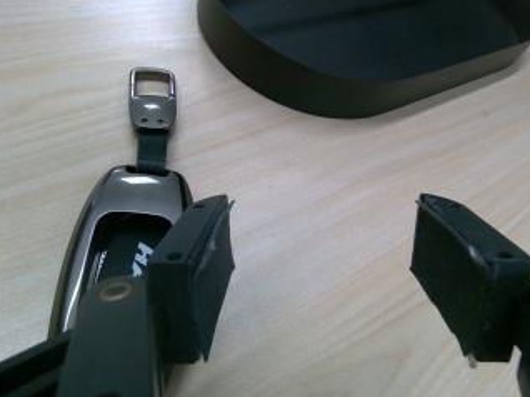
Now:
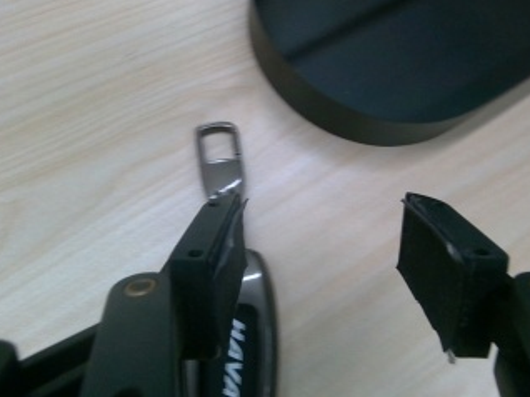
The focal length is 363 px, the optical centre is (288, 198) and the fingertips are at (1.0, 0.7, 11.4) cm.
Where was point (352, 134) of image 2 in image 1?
[293, 99]
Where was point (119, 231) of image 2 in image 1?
[20, 148]
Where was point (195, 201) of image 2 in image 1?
[120, 133]
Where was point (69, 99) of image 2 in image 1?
out of view
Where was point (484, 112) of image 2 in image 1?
[411, 107]
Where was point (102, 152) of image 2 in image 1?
[21, 77]
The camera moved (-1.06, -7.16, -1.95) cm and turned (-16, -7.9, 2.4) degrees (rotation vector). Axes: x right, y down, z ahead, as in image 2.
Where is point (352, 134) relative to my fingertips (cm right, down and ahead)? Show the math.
Same point in image 1: (293, 99)
Lens distortion: small
Without the rotation = (293, 99) rotated by (16, 7.9, -2.4) degrees = (341, -26)
Disparity in y = -26 - 134 = -160 px
Pixels from centre = -26 - 198 = -224 px
Depth = (focal length * move down - pixels from centre * move ahead) / disparity = (363 * (-7.16) - (-224) * (-1.95)) / (-160) = (-2599.08 - 436.8) / (-160) = -3035.88 / (-160) = 19.0 cm
Right of the camera = (x - centre x) * depth / focal length = (352 - 288) * 19.0 / 363 = 3.3 cm
Down from the camera = (y - centre y) * depth / focal length = (134 - 198) * 19.0 / 363 = -3.3 cm
From the fingertips = (right, down, depth) - fingertips = (3.3, -3.3, 19.0) - (1.0, 0.7, 11.4) = (2.3, -4.0, 7.6) cm
Would closing now pinch that exact spot? no
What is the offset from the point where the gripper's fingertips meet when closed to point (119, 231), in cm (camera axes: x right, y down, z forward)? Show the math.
Same point in image 1: (20, 148)
Lens distortion: small
Without the rotation = (20, 148) rotated by (16, 7.9, -2.4) degrees = (71, 58)
Disparity in y = 58 - 231 = -173 px
Pixels from centre = 58 - 198 = -140 px
Depth = (focal length * move down - pixels from centre * move ahead) / disparity = (363 * (-7.16) - (-140) * (-1.95)) / (-173) = (-2599.08 - 273) / (-173) = -2872.08 / (-173) = 16.6 cm
Right of the camera = (x - centre x) * depth / focal length = (119 - 288) * 16.6 / 363 = -7.7 cm
Down from the camera = (y - centre y) * depth / focal length = (231 - 198) * 16.6 / 363 = 1.5 cm
From the fingertips = (right, down, depth) - fingertips = (-7.7, 1.5, 16.6) - (1.0, 0.7, 11.4) = (-8.7, 0.8, 5.2) cm
Would closing now pinch that exact spot? no
